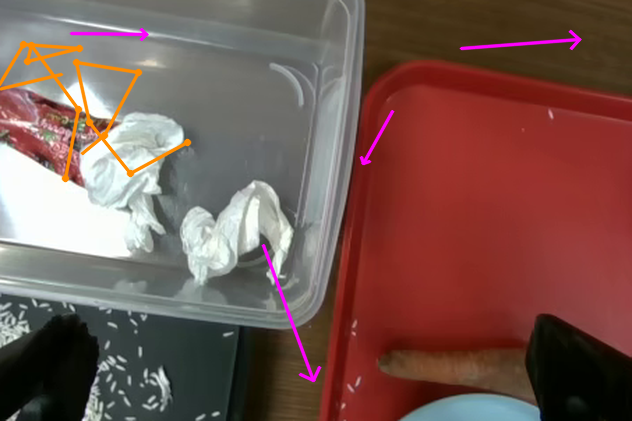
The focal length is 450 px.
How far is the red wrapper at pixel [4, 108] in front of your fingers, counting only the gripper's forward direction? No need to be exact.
212 mm
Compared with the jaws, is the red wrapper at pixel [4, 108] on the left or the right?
left
